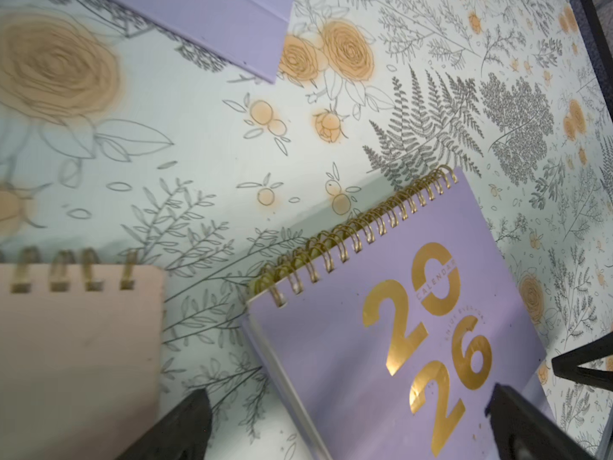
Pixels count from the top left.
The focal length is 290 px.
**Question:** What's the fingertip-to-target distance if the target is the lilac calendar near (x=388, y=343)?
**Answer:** 3.3 centimeters

